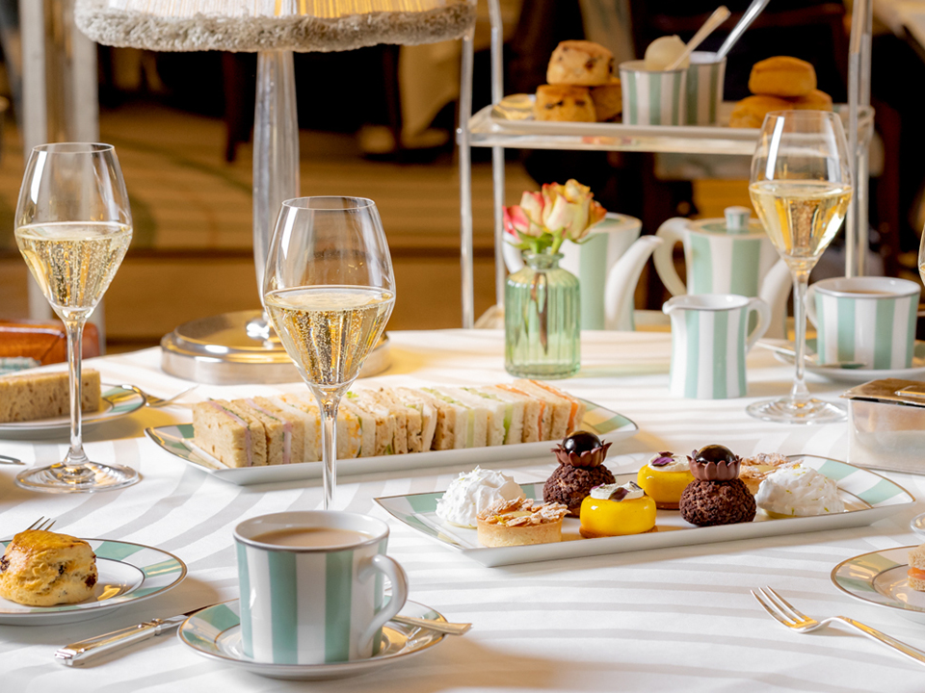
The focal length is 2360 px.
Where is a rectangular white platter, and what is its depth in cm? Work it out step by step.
Pixel: (668, 522)
Opposite edges: (386, 510), (911, 500)
Size in pixels = √((911 - 386)² + (510 - 500)²) = 525 px
Real size ≈ 33.4 cm
Distance from the camera = focal length · real size / size in pixels = 2360 · 33.4 / 525 = 150.1 cm
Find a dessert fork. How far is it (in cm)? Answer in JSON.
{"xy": [863, 628], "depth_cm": 130.6}
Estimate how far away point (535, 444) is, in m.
1.671
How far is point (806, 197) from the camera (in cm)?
177.1
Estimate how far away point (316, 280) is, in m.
1.380
